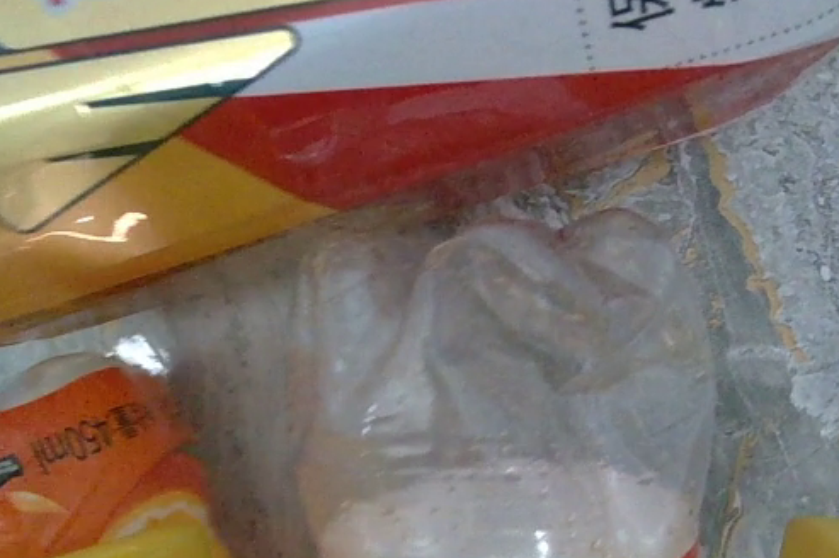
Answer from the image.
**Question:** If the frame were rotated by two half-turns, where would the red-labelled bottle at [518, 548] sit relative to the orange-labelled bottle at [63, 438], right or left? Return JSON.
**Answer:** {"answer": "right"}

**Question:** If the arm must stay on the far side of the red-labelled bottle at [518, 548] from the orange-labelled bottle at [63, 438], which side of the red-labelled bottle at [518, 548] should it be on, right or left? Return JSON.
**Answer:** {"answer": "right"}

